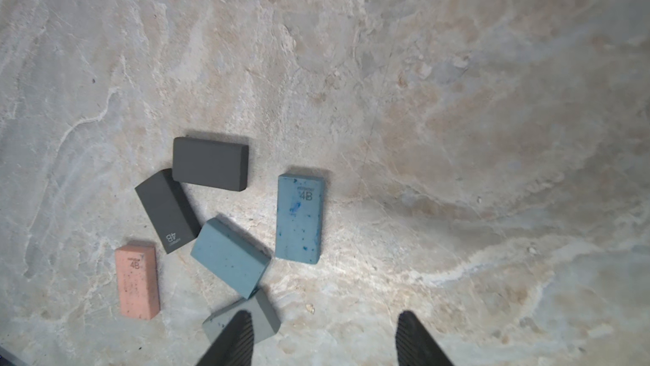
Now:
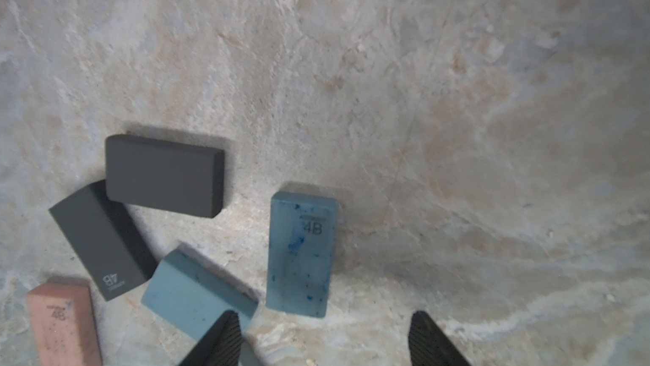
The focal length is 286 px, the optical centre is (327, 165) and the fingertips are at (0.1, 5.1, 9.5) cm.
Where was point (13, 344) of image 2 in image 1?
[100, 293]
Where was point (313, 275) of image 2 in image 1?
[307, 232]
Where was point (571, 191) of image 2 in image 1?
[491, 167]
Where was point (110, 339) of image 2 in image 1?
[166, 288]
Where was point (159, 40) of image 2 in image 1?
[209, 75]
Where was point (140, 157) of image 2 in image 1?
[194, 150]
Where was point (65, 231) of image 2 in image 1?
[143, 203]
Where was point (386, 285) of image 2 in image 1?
[362, 242]
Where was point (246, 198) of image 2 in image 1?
[263, 179]
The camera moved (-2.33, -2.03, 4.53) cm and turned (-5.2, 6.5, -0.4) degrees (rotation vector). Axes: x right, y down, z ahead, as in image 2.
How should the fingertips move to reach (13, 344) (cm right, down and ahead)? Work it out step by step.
Same point in image 1: (100, 293)
Lens distortion: small
With the camera's turn undone = (100, 293) rotated by (5.2, -6.5, 0.4) degrees = (51, 273)
Shift in y = 273 - 344 = -71 px
Pixels from centre = 273 - 165 = 108 px
Depth = (focal length * move down - pixels from centre * move ahead) / shift = (286 * (-2.03) - 108 * 4.53) / (-71) = (-580.58 - 489.24) / (-71) = -1069.82 / (-71) = 15.1 cm
Right of the camera ~ -16.6 cm
Down from the camera ~ 8.9 cm
Offset = (right, down, depth) - fingertips = (-16.6, 8.9, 15.1) - (0.1, 5.1, 9.5) = (-16.7, 3.8, 5.6) cm
Would the fingertips close on that exact spot? no
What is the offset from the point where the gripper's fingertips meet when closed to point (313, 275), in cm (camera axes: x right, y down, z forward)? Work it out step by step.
Same point in image 1: (307, 232)
Lens distortion: small
With the camera's turn undone = (307, 232) rotated by (5.2, -6.5, 0.4) degrees = (274, 206)
Shift in y = 206 - 275 = -69 px
Pixels from centre = 206 - 165 = 41 px
Depth = (focal length * move down - pixels from centre * move ahead) / shift = (286 * (-2.03) - 41 * 4.53) / (-69) = (-580.58 - 185.73) / (-69) = -766.31 / (-69) = 11.1 cm
Right of the camera ~ -0.5 cm
Down from the camera ~ 4.0 cm
Offset = (right, down, depth) - fingertips = (-0.5, 4.0, 11.1) - (0.1, 5.1, 9.5) = (-0.6, -1.1, 1.6) cm
Would the fingertips close on that exact spot? no
